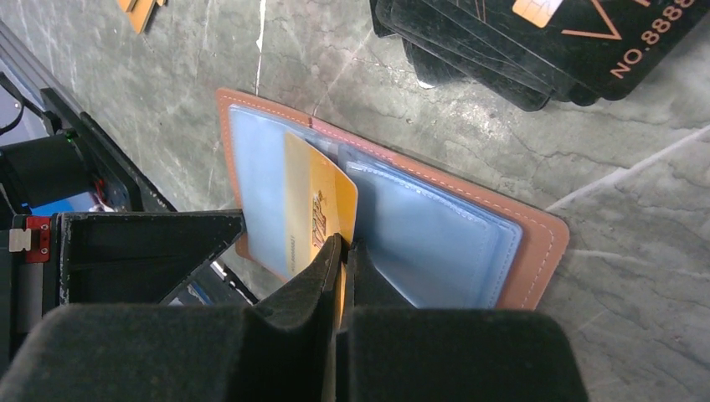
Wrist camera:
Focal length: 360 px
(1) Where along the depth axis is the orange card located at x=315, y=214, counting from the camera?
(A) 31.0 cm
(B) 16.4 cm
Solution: B
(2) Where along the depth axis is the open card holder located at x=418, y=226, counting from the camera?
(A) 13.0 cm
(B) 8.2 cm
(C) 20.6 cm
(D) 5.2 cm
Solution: A
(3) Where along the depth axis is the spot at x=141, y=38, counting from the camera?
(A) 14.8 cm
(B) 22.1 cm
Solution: B
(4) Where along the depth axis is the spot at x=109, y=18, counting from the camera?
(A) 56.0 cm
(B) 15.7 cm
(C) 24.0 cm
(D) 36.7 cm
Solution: C
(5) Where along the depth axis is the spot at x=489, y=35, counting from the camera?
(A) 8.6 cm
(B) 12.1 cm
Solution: A
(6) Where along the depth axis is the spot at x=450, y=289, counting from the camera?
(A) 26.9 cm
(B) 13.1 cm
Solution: B
